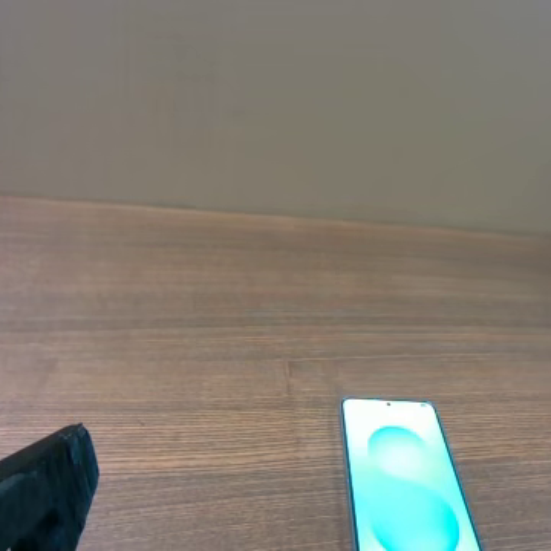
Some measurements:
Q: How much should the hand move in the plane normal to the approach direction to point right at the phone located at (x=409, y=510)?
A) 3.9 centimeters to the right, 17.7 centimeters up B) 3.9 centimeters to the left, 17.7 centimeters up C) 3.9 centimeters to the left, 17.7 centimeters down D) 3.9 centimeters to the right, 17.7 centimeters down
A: D
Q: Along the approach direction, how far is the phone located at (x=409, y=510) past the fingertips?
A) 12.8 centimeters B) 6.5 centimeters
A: A
